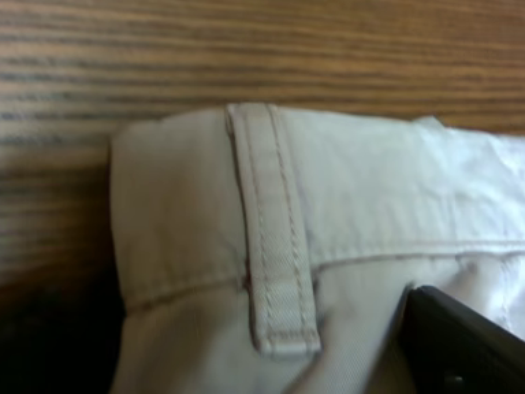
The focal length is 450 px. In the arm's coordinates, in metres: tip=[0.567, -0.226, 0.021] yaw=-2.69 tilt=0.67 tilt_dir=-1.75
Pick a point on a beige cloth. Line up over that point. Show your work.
Beige cloth: at (293, 211)
Where the gripper would land: (231, 308)
Offset right in the picture ≈ 0.010 m
Offset up in the picture ≈ 0.022 m
Picture right, in the arm's axes = (cos(yaw), sin(yaw)) = (cos(-2.69), sin(-2.69)) = (-0.900, -0.436)
Picture up, in the arm's axes = (-sin(yaw), cos(yaw)) = (0.436, -0.900)
Move = offset right × picture right + offset up × picture up = 0.010 × (-0.900, -0.436) + 0.022 × (0.436, -0.900) = (0.001, -0.024) m
New position = tip + move = (0.567, -0.226) + (0.001, -0.024) = (0.568, -0.250) m
Distance to move = √(0.001² + (-0.024)²) = 0.024 m
Lined up to begin with (within 0.02 m)? 0.024 ≥ 0.02, so no
